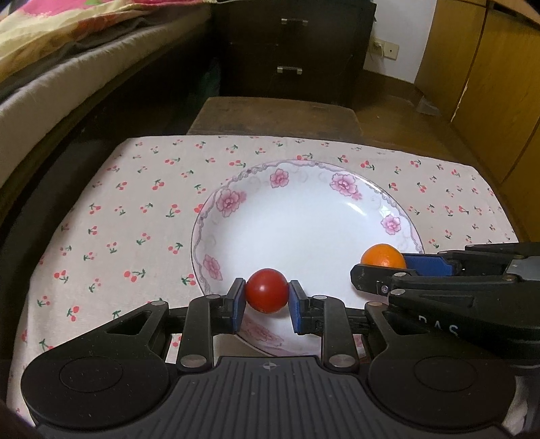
Of the pair the spot at (405, 308) and the spot at (140, 348), the one farther out is the spot at (405, 308).
Of the pair the spot at (357, 318) and the spot at (454, 174), the one farther out is the spot at (454, 174).
Of the pair the spot at (261, 80) and the spot at (352, 199), the one farther out is the spot at (261, 80).
From the viewpoint of this photo, the spot at (294, 239) is 21.5cm away.
The spot at (261, 80) lies at a distance from the spot at (454, 174) of about 79.0cm.
